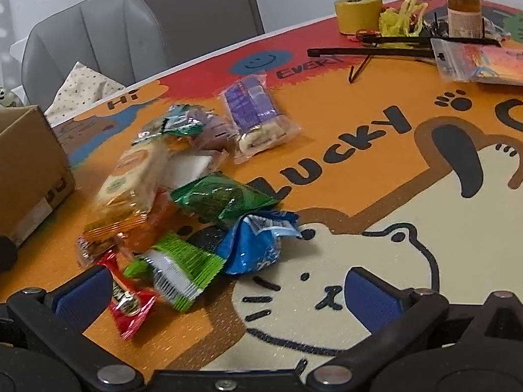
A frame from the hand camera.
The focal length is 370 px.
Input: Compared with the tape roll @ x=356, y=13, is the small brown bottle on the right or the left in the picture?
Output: right
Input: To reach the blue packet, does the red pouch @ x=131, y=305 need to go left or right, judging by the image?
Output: right
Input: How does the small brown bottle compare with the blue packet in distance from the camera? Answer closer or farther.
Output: farther
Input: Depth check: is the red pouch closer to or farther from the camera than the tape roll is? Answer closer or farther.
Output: closer
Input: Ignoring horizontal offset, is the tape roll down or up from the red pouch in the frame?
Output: up
